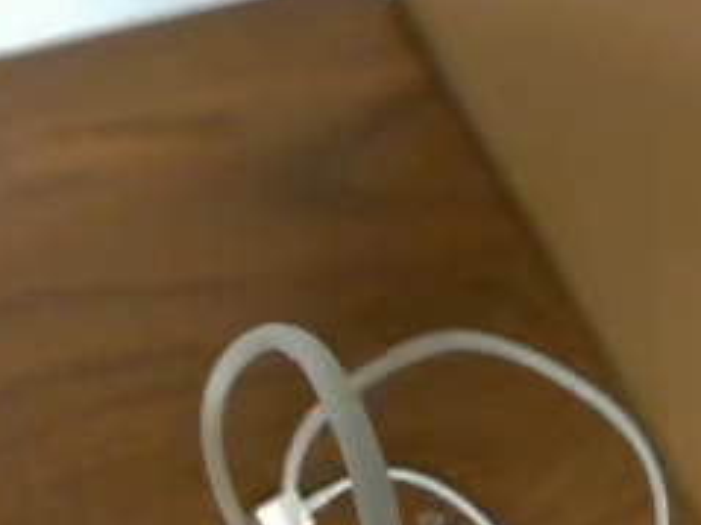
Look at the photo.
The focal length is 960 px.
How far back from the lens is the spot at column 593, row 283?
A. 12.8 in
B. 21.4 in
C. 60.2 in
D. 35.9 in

A

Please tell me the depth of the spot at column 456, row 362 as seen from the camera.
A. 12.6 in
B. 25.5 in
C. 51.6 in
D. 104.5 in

A

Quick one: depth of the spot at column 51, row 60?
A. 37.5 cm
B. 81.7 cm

A

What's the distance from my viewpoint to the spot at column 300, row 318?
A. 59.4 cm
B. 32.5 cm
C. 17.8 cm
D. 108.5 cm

B

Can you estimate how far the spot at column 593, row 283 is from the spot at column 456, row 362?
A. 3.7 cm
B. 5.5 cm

B

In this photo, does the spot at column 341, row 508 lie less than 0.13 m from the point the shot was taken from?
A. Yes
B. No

B

